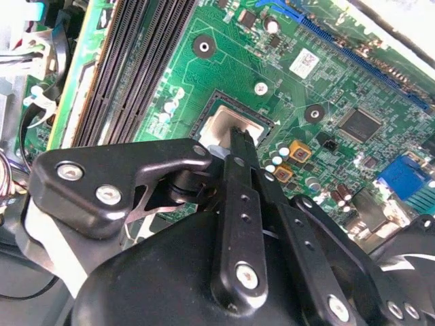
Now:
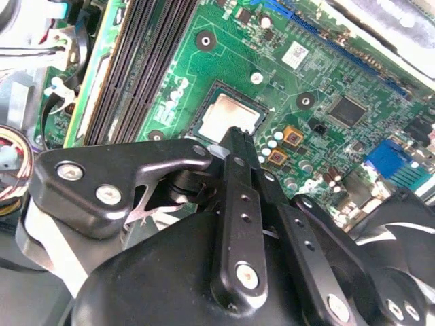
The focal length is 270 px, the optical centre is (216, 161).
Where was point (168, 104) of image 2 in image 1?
[162, 116]
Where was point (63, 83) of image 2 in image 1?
[42, 93]
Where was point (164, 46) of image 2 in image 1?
[157, 52]
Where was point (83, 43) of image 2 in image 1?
[62, 50]
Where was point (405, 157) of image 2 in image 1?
[422, 175]
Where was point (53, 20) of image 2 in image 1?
[31, 22]
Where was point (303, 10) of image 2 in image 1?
[318, 14]
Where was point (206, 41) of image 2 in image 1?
[204, 46]
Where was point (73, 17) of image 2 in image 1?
[51, 19]
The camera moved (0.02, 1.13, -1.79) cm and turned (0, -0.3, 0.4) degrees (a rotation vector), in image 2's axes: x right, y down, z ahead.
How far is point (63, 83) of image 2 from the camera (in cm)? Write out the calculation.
Same point in image 1: (42, 93)
Lens distortion: small
Corrected for the turn = (42, 93) rotated by (0, 0.3, -0.4) degrees = (44, 94)
Disparity in x = 44 - 63 = -19 px
Pixels from centre = 44 - 216 = -172 px
Depth = (focal length * move right - pixels from centre * move ahead) / disparity = (270 * 0.02 - (-172) * (-1.79)) / (-19) = (5.4 - 307.88) / (-19) = -302.48 / (-19) = 15.9 cm
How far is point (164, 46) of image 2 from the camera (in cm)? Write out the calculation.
Same point in image 1: (157, 52)
Lens distortion: small
Corrected for the turn = (157, 52) rotated by (0, 0.3, -0.4) degrees = (158, 53)
Disparity in y = 53 - 46 = 7 px, too small to triangulate
Depth by eye ~ 15.8 cm
